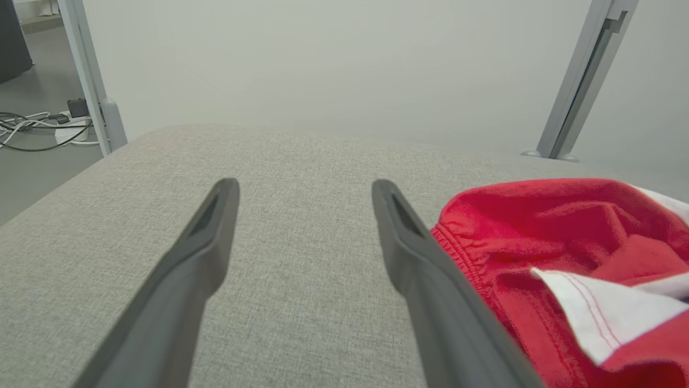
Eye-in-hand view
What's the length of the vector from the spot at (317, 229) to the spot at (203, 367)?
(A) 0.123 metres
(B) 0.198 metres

A

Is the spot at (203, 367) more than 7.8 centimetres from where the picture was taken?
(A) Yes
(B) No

A

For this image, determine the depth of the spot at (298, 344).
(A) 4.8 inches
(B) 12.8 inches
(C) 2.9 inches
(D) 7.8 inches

D

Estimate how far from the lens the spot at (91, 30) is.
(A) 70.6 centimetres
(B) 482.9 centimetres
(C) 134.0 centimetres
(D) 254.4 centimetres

A

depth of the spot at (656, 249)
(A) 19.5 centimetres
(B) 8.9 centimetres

A

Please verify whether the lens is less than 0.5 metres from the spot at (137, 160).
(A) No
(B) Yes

B

